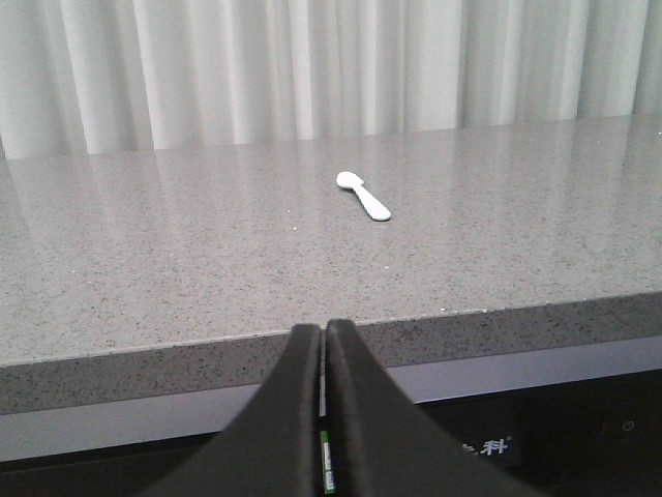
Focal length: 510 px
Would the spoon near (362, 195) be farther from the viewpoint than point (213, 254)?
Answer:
yes
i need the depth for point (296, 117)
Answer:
0.968 m
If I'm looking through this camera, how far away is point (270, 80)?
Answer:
0.956 m
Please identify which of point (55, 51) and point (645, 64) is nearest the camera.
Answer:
point (55, 51)
